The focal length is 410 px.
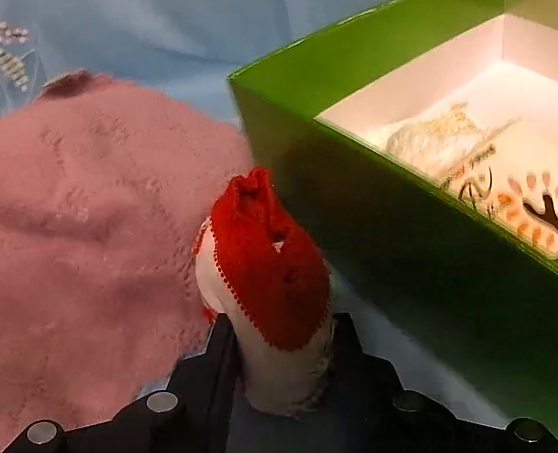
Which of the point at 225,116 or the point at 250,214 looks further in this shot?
the point at 225,116

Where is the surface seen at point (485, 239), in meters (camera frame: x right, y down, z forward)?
(0.040, 0.003, 0.072)

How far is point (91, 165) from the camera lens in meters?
0.15

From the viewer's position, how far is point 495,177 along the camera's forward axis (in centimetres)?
10.8

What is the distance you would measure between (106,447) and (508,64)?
290 mm

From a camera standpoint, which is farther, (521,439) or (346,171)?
(346,171)

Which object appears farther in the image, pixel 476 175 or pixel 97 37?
pixel 97 37

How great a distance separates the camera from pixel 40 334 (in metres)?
0.15

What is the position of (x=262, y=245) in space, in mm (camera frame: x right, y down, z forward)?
(-5, 6, 119)

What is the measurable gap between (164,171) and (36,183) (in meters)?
0.05

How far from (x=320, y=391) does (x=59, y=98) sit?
171 mm

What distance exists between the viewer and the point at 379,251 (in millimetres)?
115

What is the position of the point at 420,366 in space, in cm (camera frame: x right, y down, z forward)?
(4.8, 4.7, 12.6)

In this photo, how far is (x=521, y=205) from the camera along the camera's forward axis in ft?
0.33

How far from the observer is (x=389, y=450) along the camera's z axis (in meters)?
0.07

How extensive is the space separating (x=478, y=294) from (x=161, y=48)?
0.31 m

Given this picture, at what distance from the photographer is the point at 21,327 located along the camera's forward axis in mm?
147

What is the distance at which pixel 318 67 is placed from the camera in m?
0.15

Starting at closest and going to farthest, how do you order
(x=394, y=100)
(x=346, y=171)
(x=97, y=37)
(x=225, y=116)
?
(x=346, y=171) < (x=394, y=100) < (x=225, y=116) < (x=97, y=37)

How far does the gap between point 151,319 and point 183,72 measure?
0.23m

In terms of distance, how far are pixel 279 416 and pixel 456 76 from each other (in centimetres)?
20.2

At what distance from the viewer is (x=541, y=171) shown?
0.334 ft

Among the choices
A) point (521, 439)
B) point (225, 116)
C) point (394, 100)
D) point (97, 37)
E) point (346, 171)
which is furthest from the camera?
point (97, 37)
